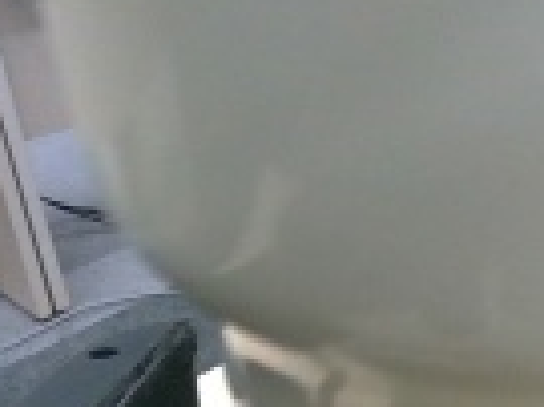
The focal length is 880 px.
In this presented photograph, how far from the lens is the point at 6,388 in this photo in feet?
5.204

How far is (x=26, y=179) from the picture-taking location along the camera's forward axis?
1651 mm

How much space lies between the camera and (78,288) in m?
1.858

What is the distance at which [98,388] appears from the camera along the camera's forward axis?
0.087 m

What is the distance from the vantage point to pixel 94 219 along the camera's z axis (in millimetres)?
2126
